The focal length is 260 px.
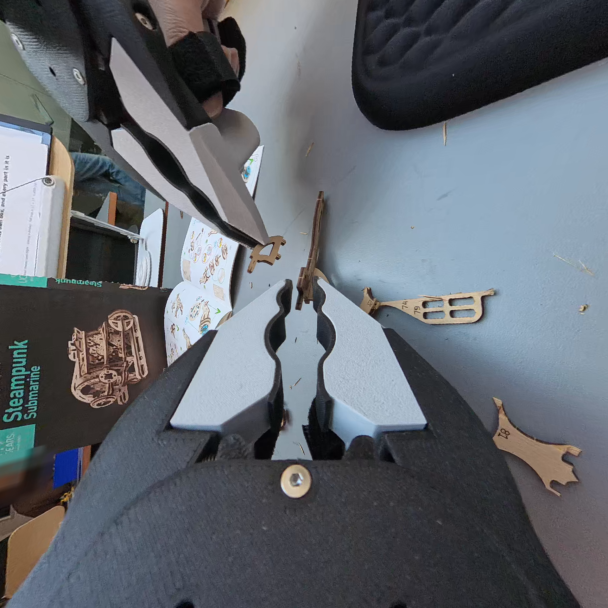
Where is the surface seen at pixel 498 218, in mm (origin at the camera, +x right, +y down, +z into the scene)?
(77, -34, 101)

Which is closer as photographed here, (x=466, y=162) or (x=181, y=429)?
(x=181, y=429)

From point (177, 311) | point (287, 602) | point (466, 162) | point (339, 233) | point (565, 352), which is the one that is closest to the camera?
point (287, 602)

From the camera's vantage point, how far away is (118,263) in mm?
1129

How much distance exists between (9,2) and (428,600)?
240 mm

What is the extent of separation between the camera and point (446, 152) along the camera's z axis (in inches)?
4.56

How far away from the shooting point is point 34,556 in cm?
138.8

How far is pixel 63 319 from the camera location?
282 mm

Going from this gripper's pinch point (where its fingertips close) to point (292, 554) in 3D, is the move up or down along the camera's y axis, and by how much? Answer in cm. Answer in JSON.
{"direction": "down", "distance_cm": 5.5}

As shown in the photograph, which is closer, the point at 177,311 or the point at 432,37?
the point at 432,37

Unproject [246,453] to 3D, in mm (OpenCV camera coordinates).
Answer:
(-14, 35, 60)

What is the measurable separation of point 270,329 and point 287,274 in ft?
0.329

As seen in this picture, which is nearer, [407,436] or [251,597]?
[251,597]

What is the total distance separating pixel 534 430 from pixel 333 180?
157mm

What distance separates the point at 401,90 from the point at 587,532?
0.579ft

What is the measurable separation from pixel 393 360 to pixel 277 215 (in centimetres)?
16.0

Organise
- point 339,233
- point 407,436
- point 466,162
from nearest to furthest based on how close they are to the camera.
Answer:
point 407,436, point 466,162, point 339,233

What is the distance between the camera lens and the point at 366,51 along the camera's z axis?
0.427ft

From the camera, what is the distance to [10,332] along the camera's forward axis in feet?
0.841

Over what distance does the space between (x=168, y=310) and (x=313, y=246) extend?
0.823ft

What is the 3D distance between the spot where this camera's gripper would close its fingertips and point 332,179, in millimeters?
70

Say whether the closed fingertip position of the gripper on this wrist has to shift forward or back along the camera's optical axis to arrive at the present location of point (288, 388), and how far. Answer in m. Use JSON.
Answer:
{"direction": "forward", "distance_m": 0.030}

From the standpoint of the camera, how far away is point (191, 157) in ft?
0.405

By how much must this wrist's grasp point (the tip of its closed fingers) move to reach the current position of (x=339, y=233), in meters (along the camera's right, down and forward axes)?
(0.023, -0.029, 0.005)

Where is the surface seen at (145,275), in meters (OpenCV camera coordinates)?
(-0.287, -0.053, 0.463)

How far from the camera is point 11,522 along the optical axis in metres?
1.386

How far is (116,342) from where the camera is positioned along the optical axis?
1.043 feet
